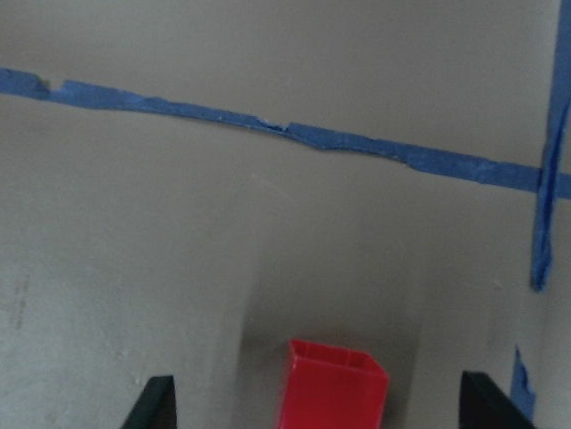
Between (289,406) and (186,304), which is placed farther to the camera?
(186,304)

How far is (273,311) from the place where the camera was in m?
0.18

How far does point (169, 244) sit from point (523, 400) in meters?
0.15

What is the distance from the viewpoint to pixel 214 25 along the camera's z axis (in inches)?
7.26

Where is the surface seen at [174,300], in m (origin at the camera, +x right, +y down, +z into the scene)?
(-0.042, 0.033, 0.177)

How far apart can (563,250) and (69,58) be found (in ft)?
0.68

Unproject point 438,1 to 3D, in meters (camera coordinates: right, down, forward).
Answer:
(0.061, -0.085, 0.188)

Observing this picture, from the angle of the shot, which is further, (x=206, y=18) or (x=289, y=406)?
(x=206, y=18)

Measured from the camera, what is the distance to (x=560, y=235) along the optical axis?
183mm

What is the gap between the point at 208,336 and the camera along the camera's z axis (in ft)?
0.58

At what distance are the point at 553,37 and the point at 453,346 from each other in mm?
130

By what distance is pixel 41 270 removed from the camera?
0.18 metres

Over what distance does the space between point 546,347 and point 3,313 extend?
20.7 centimetres

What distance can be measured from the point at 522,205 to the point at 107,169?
0.16m

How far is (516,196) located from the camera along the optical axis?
184 mm

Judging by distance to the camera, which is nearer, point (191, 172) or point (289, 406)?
point (289, 406)

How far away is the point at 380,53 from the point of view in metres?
0.19

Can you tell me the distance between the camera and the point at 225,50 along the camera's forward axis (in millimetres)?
184

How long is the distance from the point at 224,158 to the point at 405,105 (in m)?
0.07

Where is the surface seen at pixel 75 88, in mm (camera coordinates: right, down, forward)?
(-81, -49, 181)

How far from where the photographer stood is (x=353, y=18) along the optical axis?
187 mm
